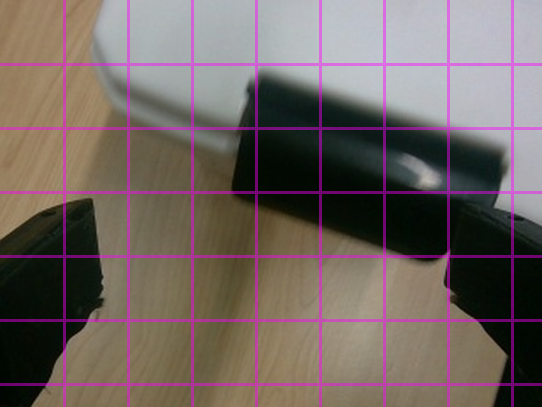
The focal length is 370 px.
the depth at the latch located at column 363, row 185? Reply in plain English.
Looks like 4.0 inches.
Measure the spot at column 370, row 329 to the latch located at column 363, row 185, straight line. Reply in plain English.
Straight line: 6.5 inches.
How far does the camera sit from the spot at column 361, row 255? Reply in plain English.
Close to 9.6 inches.
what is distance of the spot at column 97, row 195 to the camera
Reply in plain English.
Close to 9.6 inches.
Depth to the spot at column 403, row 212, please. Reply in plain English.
It's roughly 4.1 inches from the lens.
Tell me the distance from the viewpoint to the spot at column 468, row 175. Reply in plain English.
Estimated at 4.0 inches.
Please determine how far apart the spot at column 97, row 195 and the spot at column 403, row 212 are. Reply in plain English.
It comes to 8.2 inches.
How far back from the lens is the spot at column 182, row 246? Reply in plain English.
The camera is 9.5 inches from the spot at column 182, row 246.
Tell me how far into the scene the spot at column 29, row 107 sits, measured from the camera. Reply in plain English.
Close to 9.8 inches.
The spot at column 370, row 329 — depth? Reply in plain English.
Somewhere near 9.4 inches.
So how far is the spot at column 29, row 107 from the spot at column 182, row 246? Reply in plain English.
Estimated: 5.9 inches.
